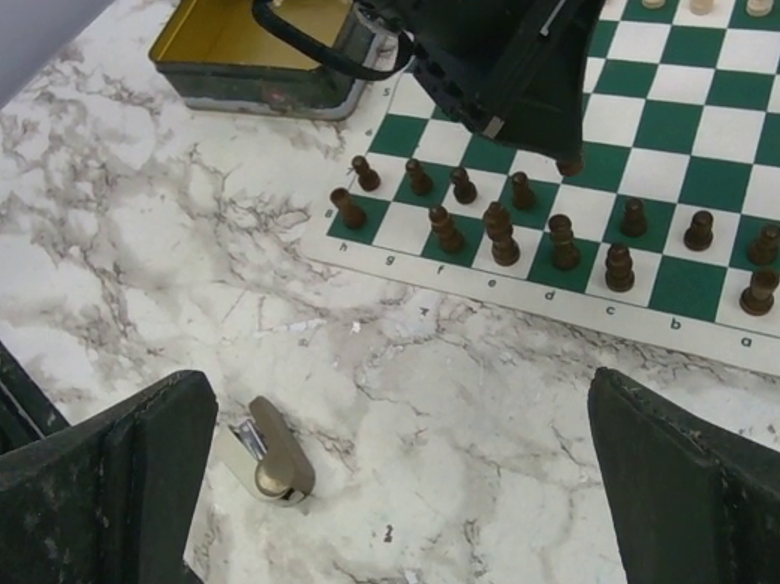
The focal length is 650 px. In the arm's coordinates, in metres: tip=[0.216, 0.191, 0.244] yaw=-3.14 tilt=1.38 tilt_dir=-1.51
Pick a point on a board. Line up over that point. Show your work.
Board: at (728, 93)
Going straight down, the gripper lands at: (524, 536)
Gap right in the picture: about 0.155 m
Gap up in the picture: about 0.268 m
Picture right, in the arm's axes = (cos(yaw), sin(yaw)) = (cos(-3.14), sin(-3.14)) = (-1.000, -0.002)
Picture up, in the arm's axes = (-sin(yaw), cos(yaw)) = (0.002, -1.000)
Move = gap right * picture right + gap up * picture up = 0.155 * (-1.000, -0.002) + 0.268 * (0.002, -1.000) = (-0.154, -0.268) m
New position = tip + move = (0.216, 0.191) + (-0.154, -0.268) = (0.062, -0.077) m
Distance to move = sqrt((-0.154)^2 + (-0.268)^2) = 0.309 m
Lined up before moving (within 0.02 m)? 0.309 >= 0.02, so no
